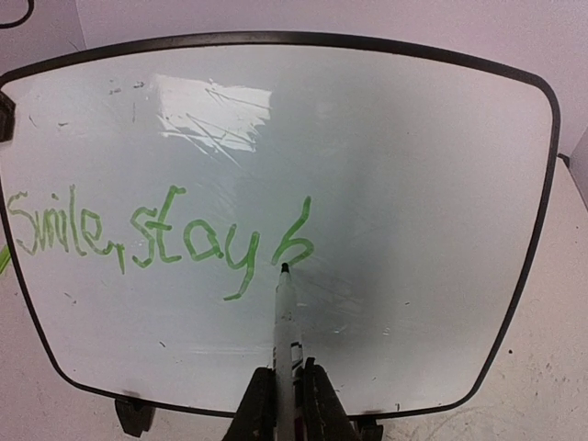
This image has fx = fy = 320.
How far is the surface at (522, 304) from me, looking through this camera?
24.7 cm
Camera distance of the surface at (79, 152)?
12.0 cm
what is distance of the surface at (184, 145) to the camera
11.9 cm
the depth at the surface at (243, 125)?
11.6 cm
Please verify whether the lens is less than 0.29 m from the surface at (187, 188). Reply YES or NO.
YES
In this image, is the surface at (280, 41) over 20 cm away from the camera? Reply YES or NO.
NO
